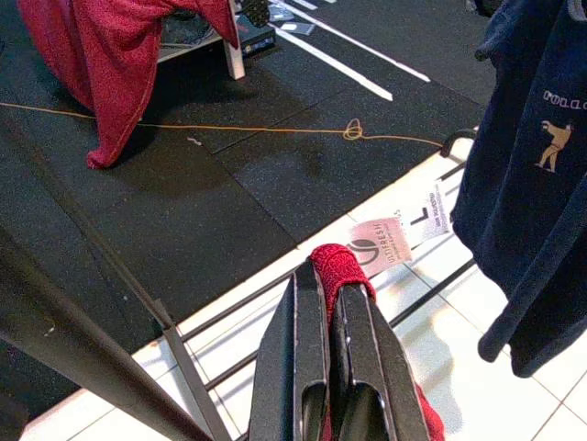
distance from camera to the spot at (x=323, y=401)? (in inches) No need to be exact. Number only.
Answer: 3
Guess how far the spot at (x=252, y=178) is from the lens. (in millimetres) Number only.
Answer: 1170
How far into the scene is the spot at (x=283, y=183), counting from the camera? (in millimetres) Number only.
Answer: 1155
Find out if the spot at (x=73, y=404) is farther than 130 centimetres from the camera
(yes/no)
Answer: No
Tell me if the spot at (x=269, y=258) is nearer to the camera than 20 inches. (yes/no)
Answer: No
